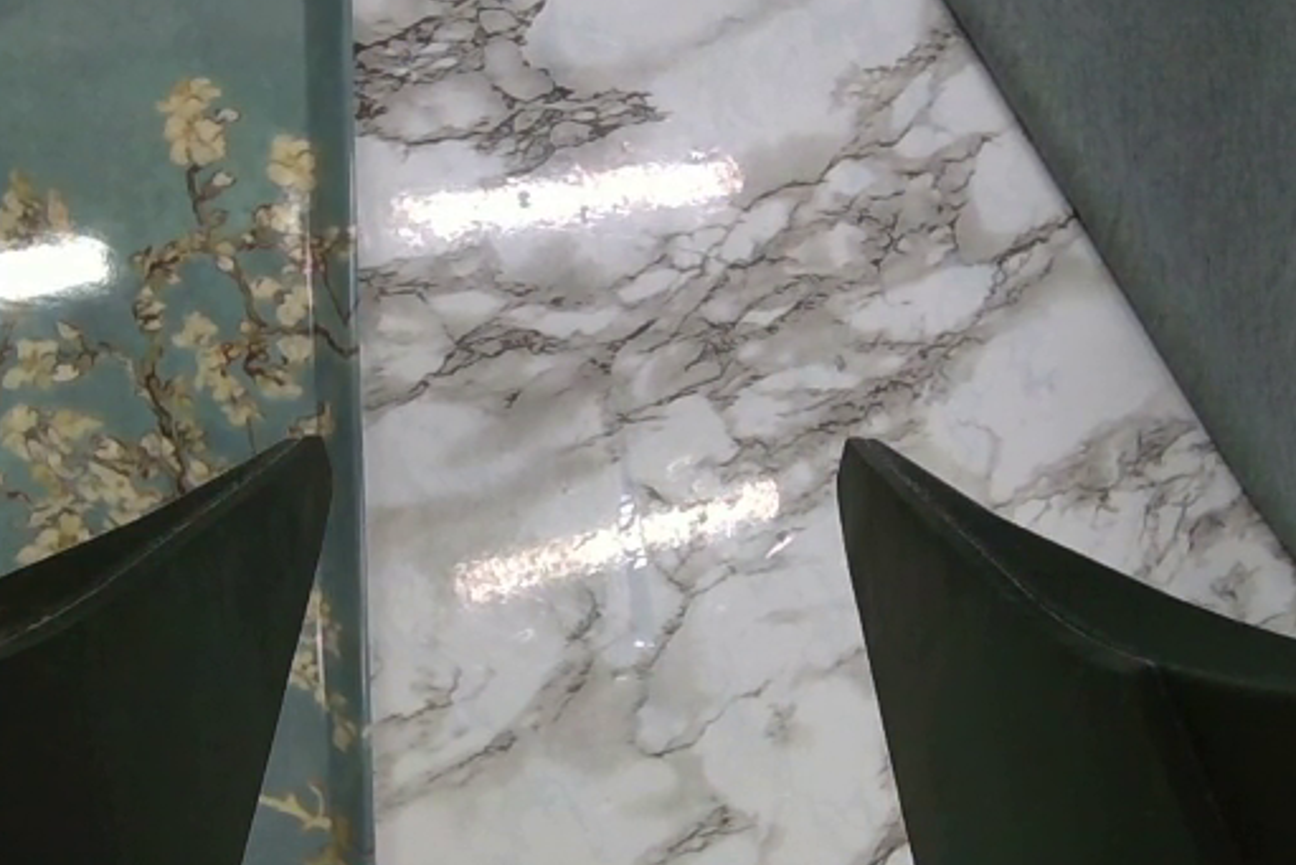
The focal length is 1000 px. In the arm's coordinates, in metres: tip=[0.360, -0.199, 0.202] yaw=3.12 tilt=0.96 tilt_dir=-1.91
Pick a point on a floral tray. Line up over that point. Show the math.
Floral tray: at (105, 310)
Spot straight below the gripper: (370, 404)
Gap right in the image ~ -0.076 m
Gap up in the image ~ 0.028 m
Image right, in the arm's axes = (cos(yaw), sin(yaw)) = (cos(3.12), sin(3.12)) = (-1.000, 0.022)
Image up, in the arm's axes = (-sin(yaw), cos(yaw)) = (-0.022, -1.000)
Move = gap right * image right + gap up * image up = -0.076 * (-1.000, 0.022) + 0.028 * (-0.022, -1.000) = (0.075, -0.030) m
New position = tip + move = (0.360, -0.199) + (0.075, -0.030) = (0.435, -0.229) m
Length of the move = sqrt(0.075**2 + (-0.030)**2) = 0.081 m
Lined up already (within 0.02 m)? 0.081 >= 0.02, so no
